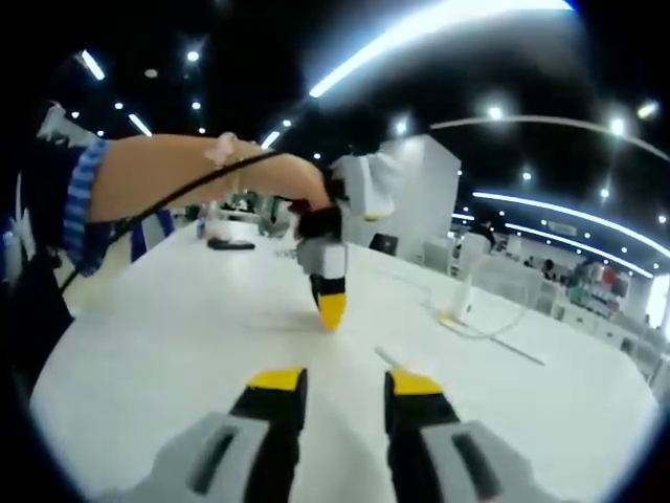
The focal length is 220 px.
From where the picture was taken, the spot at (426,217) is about 2.89 metres away.
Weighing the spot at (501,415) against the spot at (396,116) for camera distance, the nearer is the spot at (501,415).
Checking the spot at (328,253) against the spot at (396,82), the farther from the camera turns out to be the spot at (396,82).
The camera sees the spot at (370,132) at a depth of 3.19 metres.
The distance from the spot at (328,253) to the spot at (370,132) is 3.79 metres.
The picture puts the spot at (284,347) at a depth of 0.20 metres.
